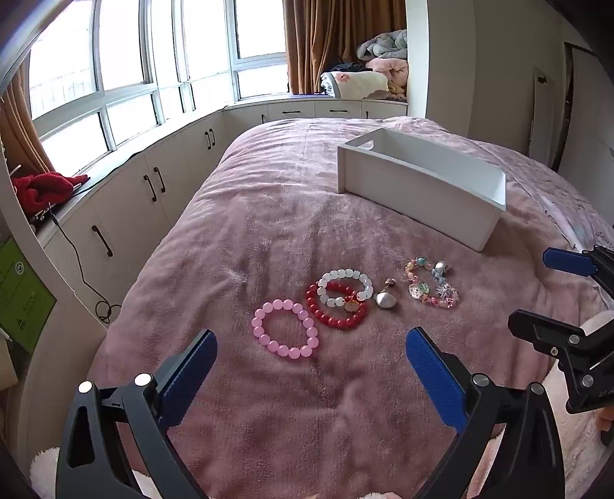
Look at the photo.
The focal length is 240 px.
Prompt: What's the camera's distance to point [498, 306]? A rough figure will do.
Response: 0.24 m

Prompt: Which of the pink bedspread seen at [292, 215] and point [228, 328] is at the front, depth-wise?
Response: Point [228, 328]

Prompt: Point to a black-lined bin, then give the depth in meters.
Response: Not found

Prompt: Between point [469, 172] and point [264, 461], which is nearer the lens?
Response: Point [264, 461]

